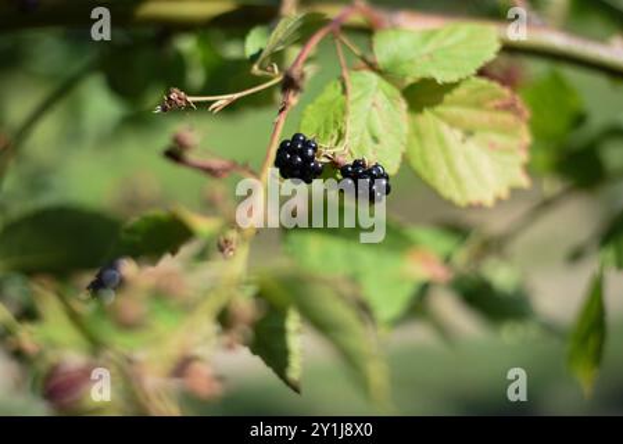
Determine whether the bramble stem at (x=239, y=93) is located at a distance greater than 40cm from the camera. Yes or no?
yes
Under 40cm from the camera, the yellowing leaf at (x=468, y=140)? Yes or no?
no
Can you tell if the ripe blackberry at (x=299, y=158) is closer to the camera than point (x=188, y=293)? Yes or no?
yes
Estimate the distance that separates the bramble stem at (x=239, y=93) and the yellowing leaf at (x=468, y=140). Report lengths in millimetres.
Best guess: 115mm.
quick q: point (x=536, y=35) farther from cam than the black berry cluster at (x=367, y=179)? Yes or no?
yes
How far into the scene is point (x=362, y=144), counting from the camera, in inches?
I'd estimate 21in.
